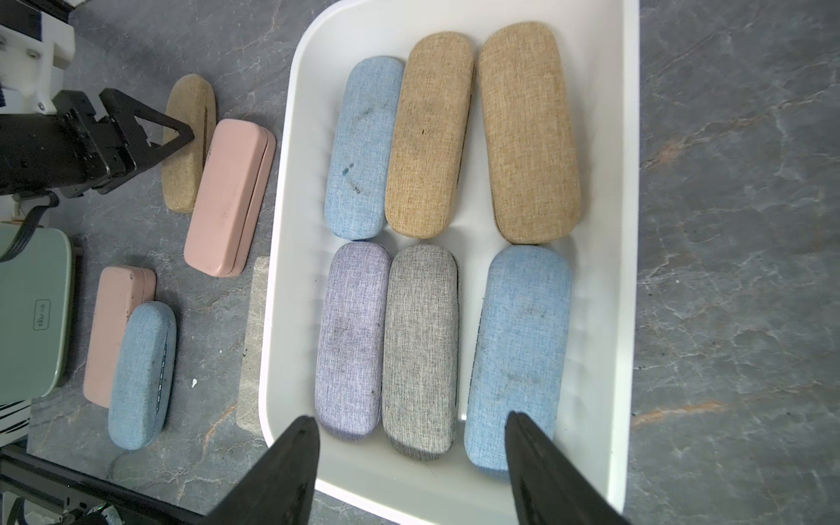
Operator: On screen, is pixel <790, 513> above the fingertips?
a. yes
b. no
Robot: b
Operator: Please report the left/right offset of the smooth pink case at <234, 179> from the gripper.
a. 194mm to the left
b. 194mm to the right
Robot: a
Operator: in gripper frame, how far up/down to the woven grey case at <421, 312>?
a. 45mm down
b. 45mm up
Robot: a
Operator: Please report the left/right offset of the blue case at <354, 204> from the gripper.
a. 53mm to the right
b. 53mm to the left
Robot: b
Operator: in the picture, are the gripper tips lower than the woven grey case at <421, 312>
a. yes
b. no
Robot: a
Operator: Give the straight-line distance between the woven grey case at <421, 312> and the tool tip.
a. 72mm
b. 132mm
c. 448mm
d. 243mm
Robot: b
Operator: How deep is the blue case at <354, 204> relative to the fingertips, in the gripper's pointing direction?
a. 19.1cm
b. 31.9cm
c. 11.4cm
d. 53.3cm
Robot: a
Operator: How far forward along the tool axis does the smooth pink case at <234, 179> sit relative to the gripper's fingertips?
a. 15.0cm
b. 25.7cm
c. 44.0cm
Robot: b
